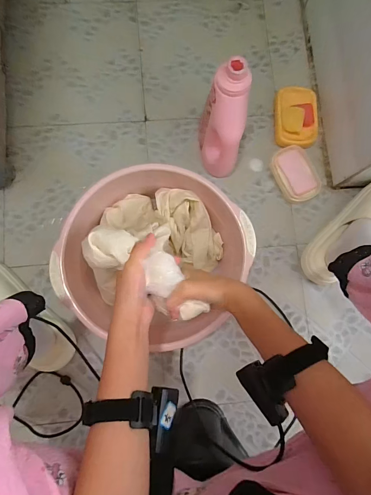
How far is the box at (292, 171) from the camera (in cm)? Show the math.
Endpoints: (281, 148), (308, 200)
Actual size ≈ 12.7 cm
Size in pixels = sqrt((308 - 281)^2 + (200 - 148)^2) = 59 px
Focal length ≈ 300 px
Distance from the camera = focal length * actual size / size in pixels = 300 * 12.7 / 59 = 64.6 cm
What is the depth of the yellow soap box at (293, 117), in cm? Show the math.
Endpoints: (295, 86), (295, 146)
Actual size ≈ 13.2 cm
Size in pixels = 146 - 86 = 60 px
Distance from the camera = focal length * actual size / size in pixels = 300 * 13.2 / 60 = 66.0 cm
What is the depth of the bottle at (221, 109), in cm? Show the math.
Endpoints: (239, 56), (210, 175)
Actual size ≈ 22.4 cm
Size in pixels = sqrt((239 - 210)^2 + (175 - 56)^2) = 122 px
Distance from the camera = focal length * actual size / size in pixels = 300 * 22.4 / 122 = 55.1 cm
